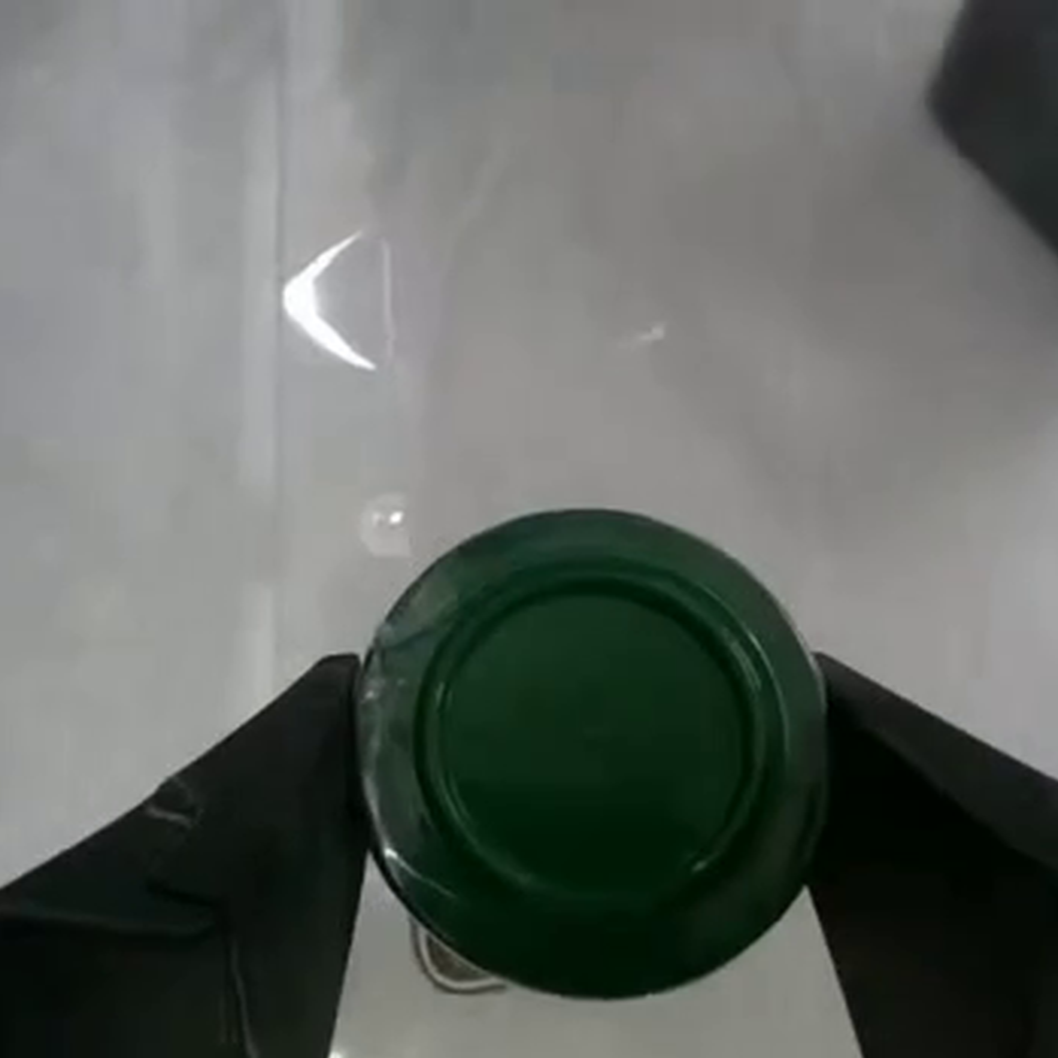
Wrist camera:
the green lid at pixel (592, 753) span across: 4 cm
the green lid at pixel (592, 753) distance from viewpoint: 8 cm
